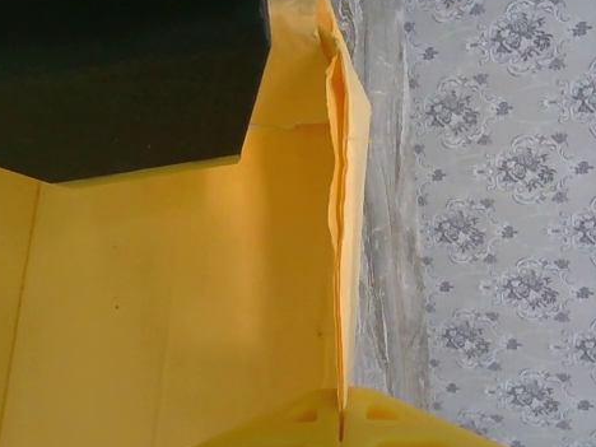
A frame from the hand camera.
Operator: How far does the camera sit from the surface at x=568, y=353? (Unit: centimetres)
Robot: approx. 45.8 centimetres
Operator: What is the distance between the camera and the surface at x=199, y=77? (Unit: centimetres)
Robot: approx. 7.0 centimetres
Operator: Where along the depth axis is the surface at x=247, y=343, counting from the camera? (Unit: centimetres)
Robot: approx. 14.0 centimetres
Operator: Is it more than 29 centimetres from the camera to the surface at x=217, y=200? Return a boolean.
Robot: false
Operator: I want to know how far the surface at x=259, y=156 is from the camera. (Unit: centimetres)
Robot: approx. 14.7 centimetres
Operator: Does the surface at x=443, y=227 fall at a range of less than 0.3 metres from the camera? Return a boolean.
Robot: false
